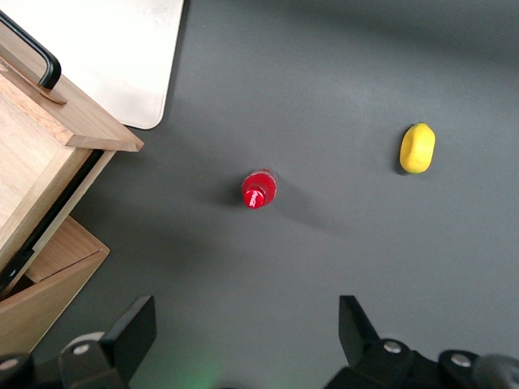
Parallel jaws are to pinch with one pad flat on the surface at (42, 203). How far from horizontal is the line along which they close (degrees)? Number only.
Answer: 3
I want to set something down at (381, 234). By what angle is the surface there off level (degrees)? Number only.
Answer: 0
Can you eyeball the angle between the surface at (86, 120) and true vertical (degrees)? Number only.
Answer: 3
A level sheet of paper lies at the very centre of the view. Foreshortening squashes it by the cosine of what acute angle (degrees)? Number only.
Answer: 11
